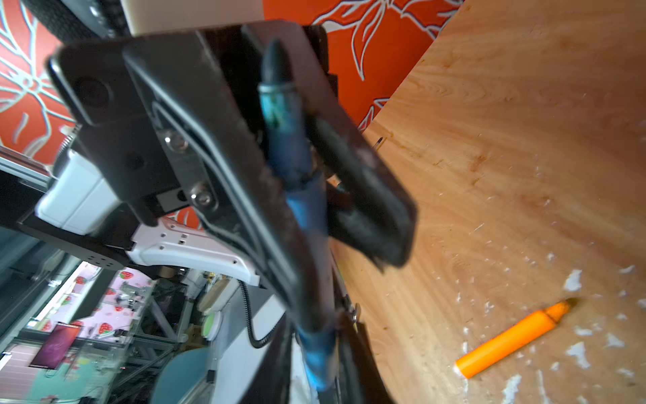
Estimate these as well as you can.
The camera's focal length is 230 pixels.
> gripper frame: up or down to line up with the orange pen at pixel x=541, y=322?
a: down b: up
a
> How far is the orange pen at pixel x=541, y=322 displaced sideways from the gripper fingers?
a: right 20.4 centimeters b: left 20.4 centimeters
a
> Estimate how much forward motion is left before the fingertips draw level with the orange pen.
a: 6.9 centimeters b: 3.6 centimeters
a
